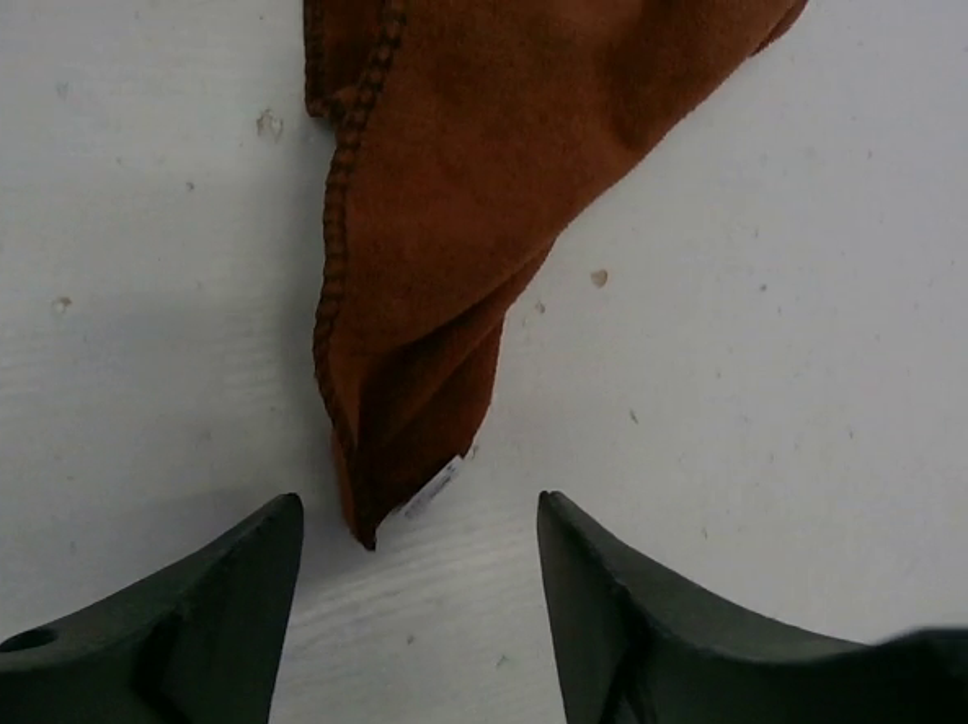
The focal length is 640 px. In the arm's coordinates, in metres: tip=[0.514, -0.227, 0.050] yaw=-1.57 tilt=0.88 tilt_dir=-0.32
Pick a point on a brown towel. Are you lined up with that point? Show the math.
Brown towel: pixel (487, 118)
Spot straight below the gripper: (392, 485)
Error right in the image ≈ 0.016 m
Error up in the image ≈ 0.092 m
Image right, in the arm's axes = (cos(yaw), sin(yaw)) = (cos(-1.57), sin(-1.57)) = (0.001, -1.000)
Image up, in the arm's axes = (-sin(yaw), cos(yaw)) = (1.000, 0.001)
Move = error right * image right + error up * image up = 0.016 * (0.001, -1.000) + 0.092 * (1.000, 0.001) = (0.092, -0.016) m
Goal = tip + move = (0.514, -0.227) + (0.092, -0.016) = (0.606, -0.243) m
Distance to move = sqrt(0.092^2 + (-0.016)^2) = 0.093 m
Lined up (within 0.02 m)? 0.093 >= 0.02, so no
